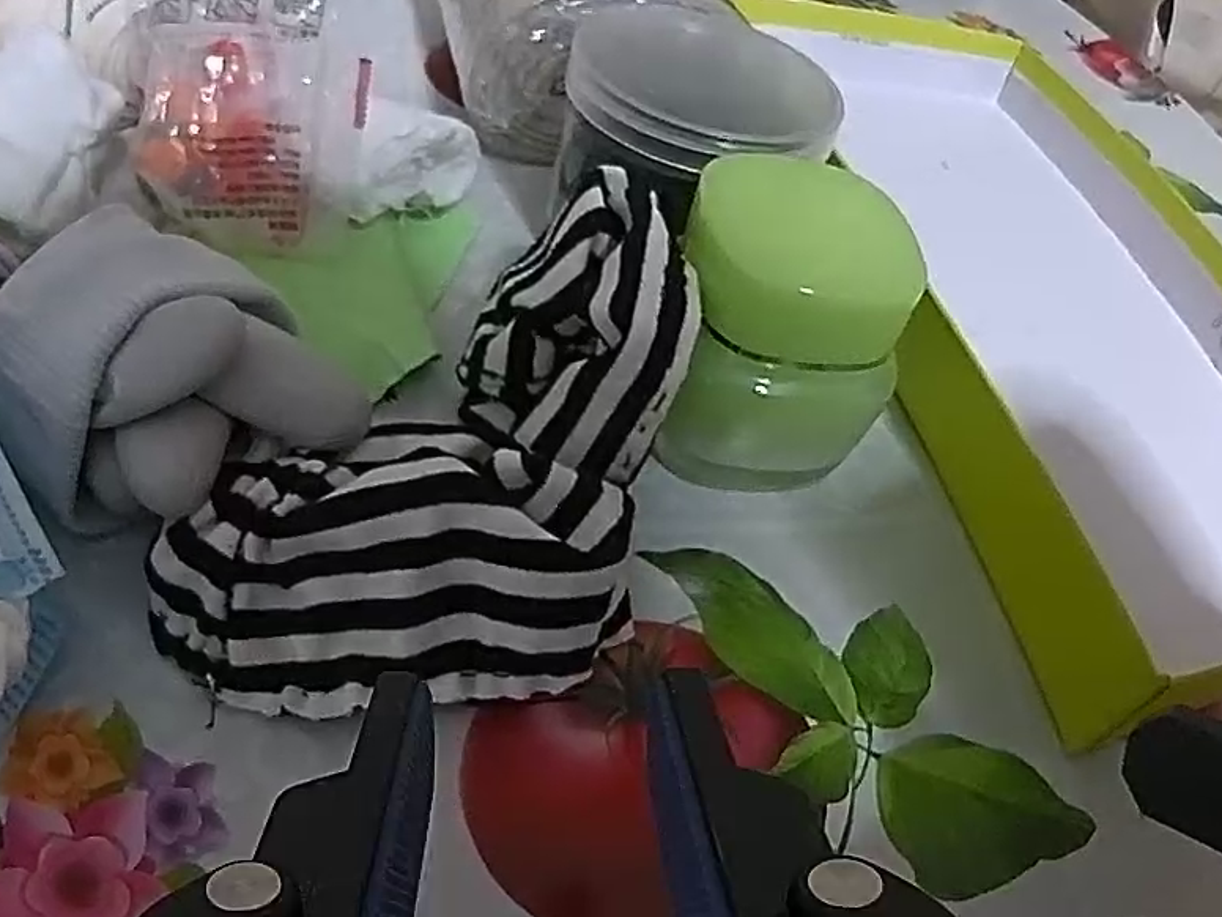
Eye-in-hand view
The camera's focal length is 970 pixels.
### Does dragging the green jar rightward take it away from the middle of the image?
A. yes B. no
A

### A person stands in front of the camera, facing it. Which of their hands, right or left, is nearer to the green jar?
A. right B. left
B

